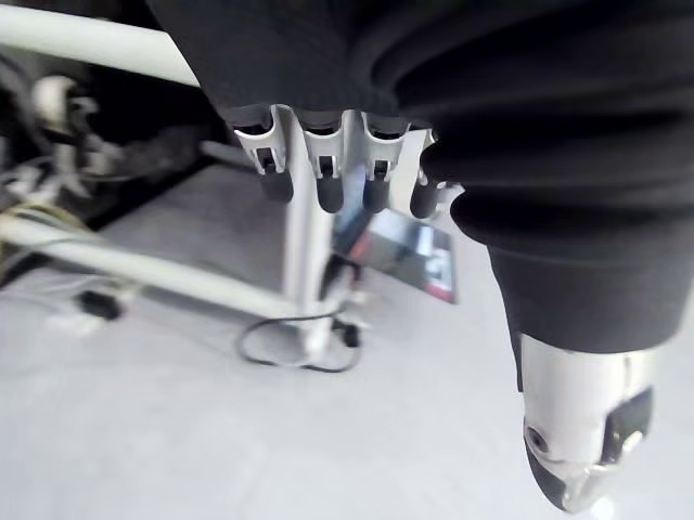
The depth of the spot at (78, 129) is 713 millimeters.
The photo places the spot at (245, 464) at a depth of 491 millimeters.
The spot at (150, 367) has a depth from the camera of 578 millimeters.
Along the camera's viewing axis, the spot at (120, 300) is 668 millimeters out.
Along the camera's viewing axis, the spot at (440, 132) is 75 millimeters out.
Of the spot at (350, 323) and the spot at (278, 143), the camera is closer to the spot at (278, 143).
